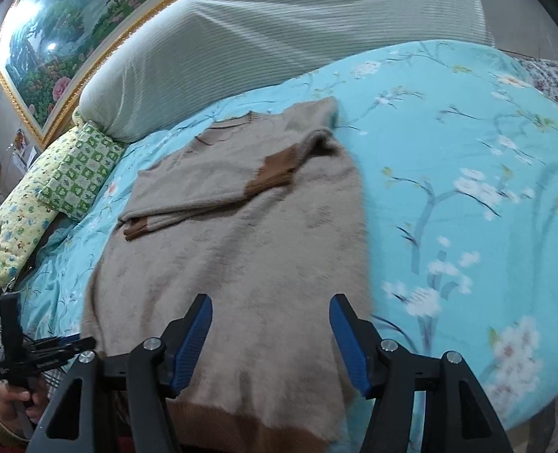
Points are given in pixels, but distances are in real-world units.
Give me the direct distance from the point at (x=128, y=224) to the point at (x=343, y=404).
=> 48.7 centimeters or so.
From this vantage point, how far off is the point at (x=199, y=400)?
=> I'd estimate 16.5 centimeters.
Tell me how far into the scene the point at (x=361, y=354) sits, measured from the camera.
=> Maybe 7.3 centimeters.
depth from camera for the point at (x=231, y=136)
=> Roughly 48.7 centimeters from the viewpoint.
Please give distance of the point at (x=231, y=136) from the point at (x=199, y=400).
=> That's roughly 48.2 centimeters.
